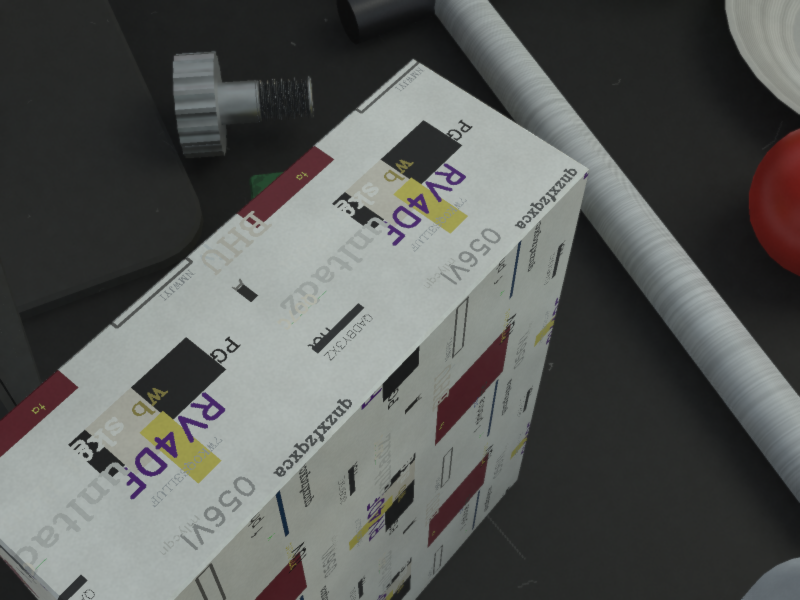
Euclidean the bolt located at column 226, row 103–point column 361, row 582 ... 25.7 cm
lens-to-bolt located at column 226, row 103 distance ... 52.4 cm
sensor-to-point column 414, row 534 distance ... 37.0 cm
